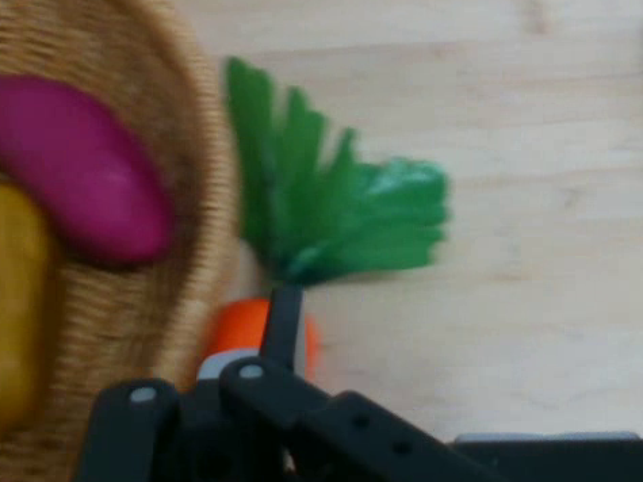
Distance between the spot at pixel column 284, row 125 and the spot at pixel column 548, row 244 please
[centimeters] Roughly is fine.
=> roughly 12 cm
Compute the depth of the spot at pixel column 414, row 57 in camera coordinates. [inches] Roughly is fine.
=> roughly 15 in
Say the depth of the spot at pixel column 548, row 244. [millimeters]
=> roughly 341 mm
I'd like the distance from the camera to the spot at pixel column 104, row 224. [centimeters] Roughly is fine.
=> roughly 29 cm
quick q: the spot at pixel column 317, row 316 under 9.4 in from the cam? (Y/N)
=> N
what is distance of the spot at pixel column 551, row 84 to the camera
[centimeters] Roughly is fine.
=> roughly 37 cm
